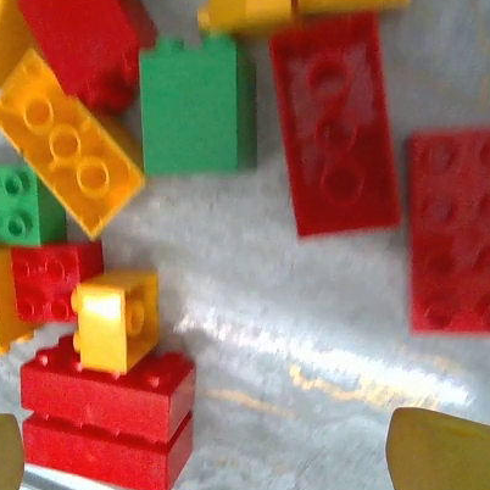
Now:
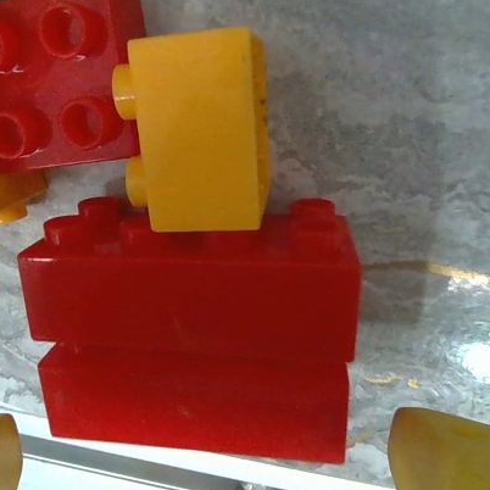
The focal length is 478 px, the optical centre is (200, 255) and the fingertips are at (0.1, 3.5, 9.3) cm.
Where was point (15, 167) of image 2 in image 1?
[28, 320]
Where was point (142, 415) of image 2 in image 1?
[70, 455]
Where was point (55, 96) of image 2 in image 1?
[49, 293]
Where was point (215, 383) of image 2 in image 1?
[105, 445]
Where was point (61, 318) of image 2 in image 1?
[37, 399]
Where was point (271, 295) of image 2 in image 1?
[131, 404]
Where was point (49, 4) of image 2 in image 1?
[51, 257]
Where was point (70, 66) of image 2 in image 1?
[56, 283]
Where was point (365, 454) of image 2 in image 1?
out of view
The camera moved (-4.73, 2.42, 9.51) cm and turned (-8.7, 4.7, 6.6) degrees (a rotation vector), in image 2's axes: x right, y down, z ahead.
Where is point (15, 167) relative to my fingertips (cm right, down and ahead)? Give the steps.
Same point in image 1: (28, 320)
Lens distortion: small
Without the rotation = (28, 320) rotated by (8.7, -4.7, -6.6) degrees = (-11, 270)
Disparity in y = 270 - 167 = 103 px
Pixels from centre = 270 - 255 = 15 px
Depth = (focal length · move down - pixels from centre · move ahead) / disparity = (478 · 2.42 - 15 · 9.51) / 103 = (1156.76 - 142.65) / 103 = 1014.11 / 103 = 9.8 cm
Right of the camera = (x - centre x) · depth / focal length = (15 - 200) · 9.8 / 478 = -3.8 cm
Down from the camera = (y - centre y) · depth / focal length = (167 - 255) · 9.8 / 478 = -1.8 cm
From the fingertips = (right, down, depth) - fingertips = (-3.8, -1.8, 9.8) - (0.1, 3.5, 9.3) = (-3.9, -5.3, 0.5) cm
Between the fingers? no
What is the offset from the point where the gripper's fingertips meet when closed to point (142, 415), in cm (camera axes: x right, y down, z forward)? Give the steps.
Same point in image 1: (70, 455)
Lens distortion: small
Without the rotation = (70, 455) rotated by (8.7, -4.7, -6.6) degrees = (54, 393)
Disparity in x = 54 - 142 = -88 px
Pixels from centre = 54 - 200 = -146 px
Depth = (focal length · move right - pixels from centre · move ahead) / disparity = (478 · (-4.73) - (-146) · 9.51) / (-88) = (-2260.94 - (-1388.46)) / (-88) = -872.48 / (-88) = 9.9 cm
Right of the camera = (x - centre x) · depth / focal length = (142 - 200) · 9.9 / 478 = -1.2 cm
Down from the camera = (y - centre y) · depth / focal length = (415 - 255) · 9.9 / 478 = 3.3 cm
From the fingertips = (right, down, depth) - fingertips = (-1.2, 3.3, 9.9) - (0.1, 3.5, 9.3) = (-1.3, -0.2, 0.6) cm
Between the fingers? maybe
